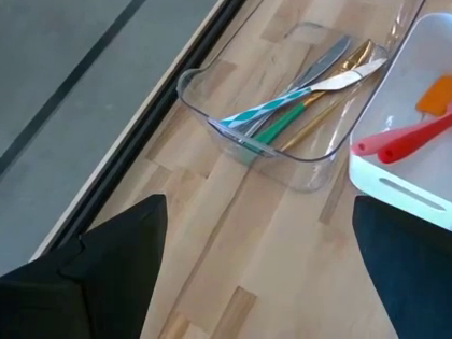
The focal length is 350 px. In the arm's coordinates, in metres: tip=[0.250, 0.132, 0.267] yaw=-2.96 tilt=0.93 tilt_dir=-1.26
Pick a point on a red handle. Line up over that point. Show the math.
Red handle: pixel (409, 143)
Going straight down, the gripper lands at: (287, 316)
Error right in the image ≈ 0.121 m
Error up in the image ≈ 0.126 m
Image right, in the arm's axes = (cos(yaw), sin(yaw)) = (cos(-2.96), sin(-2.96)) = (-0.984, -0.181)
Image up, in the arm's axes = (-sin(yaw), cos(yaw)) = (0.181, -0.984)
Move = error right × image right + error up × image up = 0.121 × (-0.984, -0.181) + 0.126 × (0.181, -0.984) = (-0.096, -0.146) m
Target = tip + move = (0.250, 0.132) + (-0.096, -0.146) = (0.154, -0.014) m
Length of the move = √((-0.096)² + (-0.146)²) = 0.175 m
Lined up already (within 0.02 m)? 0.175 ≥ 0.02, so no
